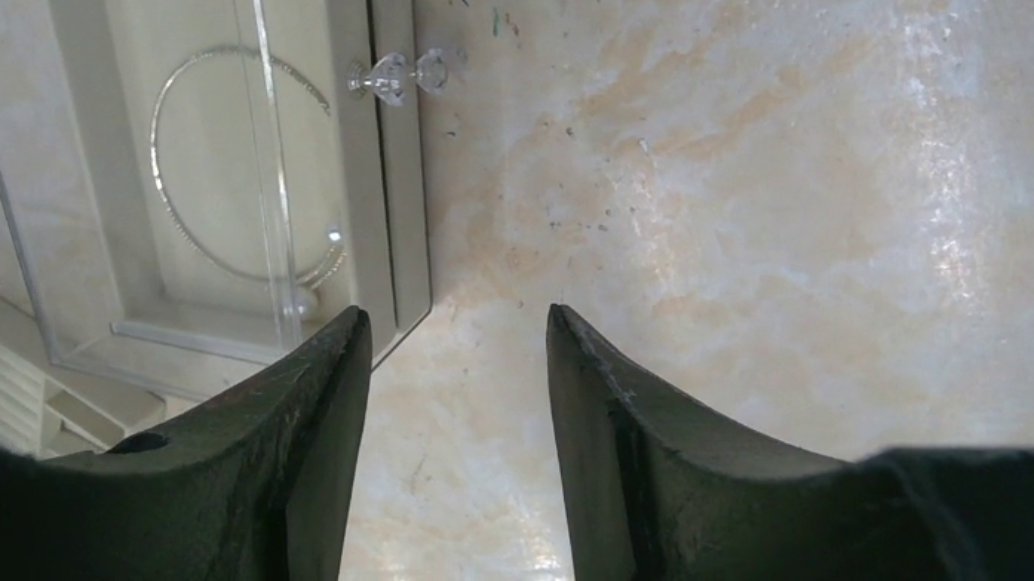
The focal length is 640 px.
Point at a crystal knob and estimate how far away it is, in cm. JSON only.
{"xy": [389, 76], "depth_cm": 22.7}
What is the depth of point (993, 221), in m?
0.221
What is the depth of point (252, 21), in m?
0.254
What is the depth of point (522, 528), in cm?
34.4
